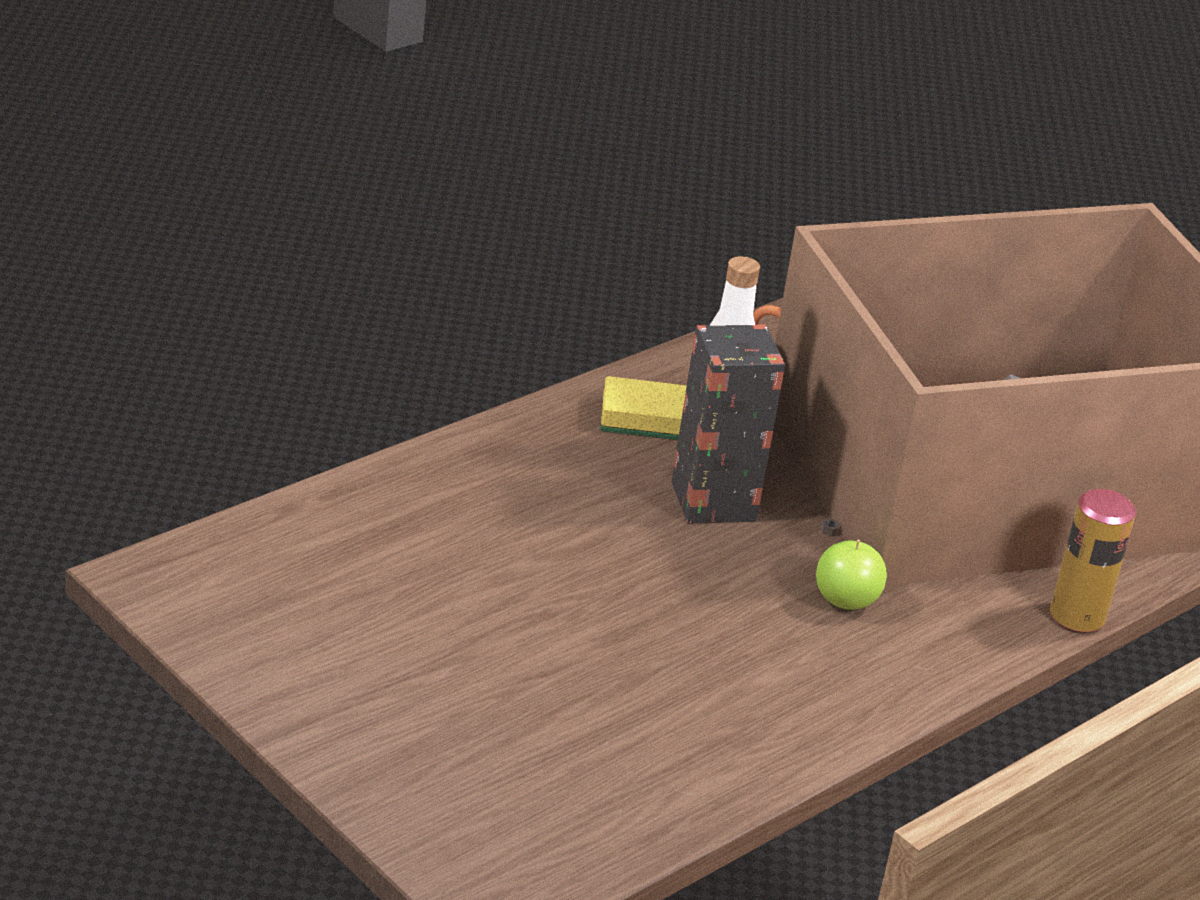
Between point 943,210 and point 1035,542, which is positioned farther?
point 943,210

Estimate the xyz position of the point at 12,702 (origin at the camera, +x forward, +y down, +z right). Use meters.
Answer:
(3.515, 0.340, -0.790)

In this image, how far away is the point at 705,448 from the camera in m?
2.470

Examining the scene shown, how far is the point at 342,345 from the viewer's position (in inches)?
170.60

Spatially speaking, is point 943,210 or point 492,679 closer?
point 492,679

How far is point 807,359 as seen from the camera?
257.7 cm

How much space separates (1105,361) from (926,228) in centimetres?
30.8

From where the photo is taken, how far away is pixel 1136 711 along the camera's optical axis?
168.5 cm

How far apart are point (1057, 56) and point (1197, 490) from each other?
3.202 meters

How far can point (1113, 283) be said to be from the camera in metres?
2.735

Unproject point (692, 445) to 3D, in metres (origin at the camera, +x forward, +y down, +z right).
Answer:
(2.494, -0.004, 0.088)

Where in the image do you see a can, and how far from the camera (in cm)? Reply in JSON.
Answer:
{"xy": [1092, 560], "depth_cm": 239.7}

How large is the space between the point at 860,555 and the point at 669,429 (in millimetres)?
302

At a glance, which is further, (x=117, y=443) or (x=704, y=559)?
(x=117, y=443)

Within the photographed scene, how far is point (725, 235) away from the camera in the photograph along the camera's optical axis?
478.3 cm

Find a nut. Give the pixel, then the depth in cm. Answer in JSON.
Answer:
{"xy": [830, 527], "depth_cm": 252.8}

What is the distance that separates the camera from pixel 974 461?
2.416 m

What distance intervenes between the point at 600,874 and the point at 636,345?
7.828ft

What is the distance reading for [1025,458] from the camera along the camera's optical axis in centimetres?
243.4
